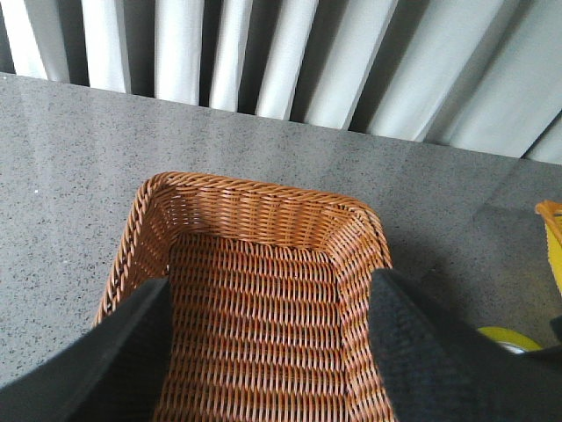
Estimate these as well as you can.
what depth is the spot at pixel <25, 263> at
Measure in cm. Digits only.
40.4
Distance of the spot at pixel <83, 181> from the lens? Measure in cm. Digits only.
48.6
How far do you reckon the spot at pixel <284, 265> is from the spot at pixel <86, 53>? Measure in cm. Digits only.
42.0
How far is the spot at pixel <284, 265> from where the picture was taken? Measure in cm. Digits only.
44.6
